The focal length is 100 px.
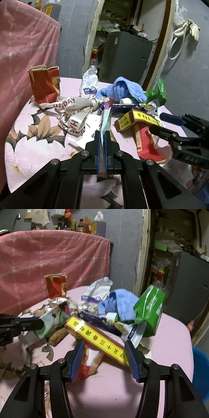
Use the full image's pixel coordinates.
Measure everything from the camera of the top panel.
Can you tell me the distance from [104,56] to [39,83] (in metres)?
1.413

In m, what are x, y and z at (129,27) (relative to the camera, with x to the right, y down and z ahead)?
(0.344, -1.033, 0.996)

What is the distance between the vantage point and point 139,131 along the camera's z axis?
17.0 centimetres

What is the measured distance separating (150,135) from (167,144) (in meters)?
0.067

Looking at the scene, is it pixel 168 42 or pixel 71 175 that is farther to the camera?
pixel 168 42

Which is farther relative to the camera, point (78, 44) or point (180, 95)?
point (180, 95)

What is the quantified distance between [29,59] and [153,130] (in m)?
0.352

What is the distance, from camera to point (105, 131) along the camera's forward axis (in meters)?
0.114

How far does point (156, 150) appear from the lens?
14.7cm

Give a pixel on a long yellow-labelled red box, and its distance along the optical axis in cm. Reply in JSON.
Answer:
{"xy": [139, 121], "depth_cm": 14.9}

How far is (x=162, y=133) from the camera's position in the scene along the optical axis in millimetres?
131

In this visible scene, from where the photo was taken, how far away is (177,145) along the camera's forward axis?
0.097m

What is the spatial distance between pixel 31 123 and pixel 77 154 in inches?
5.11

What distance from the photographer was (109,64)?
1234 millimetres

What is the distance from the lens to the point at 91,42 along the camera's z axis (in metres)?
0.626

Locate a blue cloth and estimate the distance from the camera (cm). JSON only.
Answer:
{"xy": [126, 89], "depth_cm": 24.4}

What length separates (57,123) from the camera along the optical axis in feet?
0.537

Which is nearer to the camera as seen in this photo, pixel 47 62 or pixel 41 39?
pixel 41 39

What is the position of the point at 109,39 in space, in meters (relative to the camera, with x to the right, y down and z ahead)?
(0.077, -0.956, 1.217)

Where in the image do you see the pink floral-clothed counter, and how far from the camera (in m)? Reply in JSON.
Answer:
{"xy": [36, 144], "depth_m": 0.114}

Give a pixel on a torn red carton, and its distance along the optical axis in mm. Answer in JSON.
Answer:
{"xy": [44, 85], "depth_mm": 160}

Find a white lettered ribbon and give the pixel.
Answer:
(74, 113)
